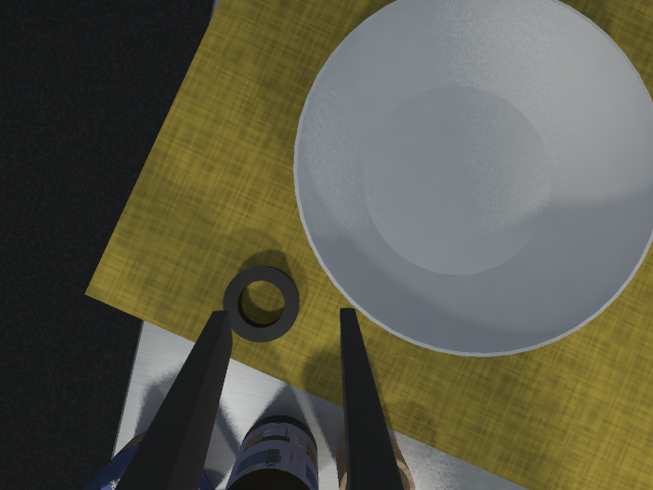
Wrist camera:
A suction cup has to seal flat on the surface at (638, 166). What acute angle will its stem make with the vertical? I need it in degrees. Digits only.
59

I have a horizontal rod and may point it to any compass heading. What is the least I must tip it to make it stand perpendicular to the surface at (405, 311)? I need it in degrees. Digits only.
43

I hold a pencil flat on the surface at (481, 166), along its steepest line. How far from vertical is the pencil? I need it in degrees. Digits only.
90

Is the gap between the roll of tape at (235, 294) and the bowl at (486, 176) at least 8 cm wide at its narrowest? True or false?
False

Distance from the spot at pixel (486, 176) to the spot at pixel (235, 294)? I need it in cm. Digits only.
20

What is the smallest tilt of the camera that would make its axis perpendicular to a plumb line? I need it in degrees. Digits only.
88

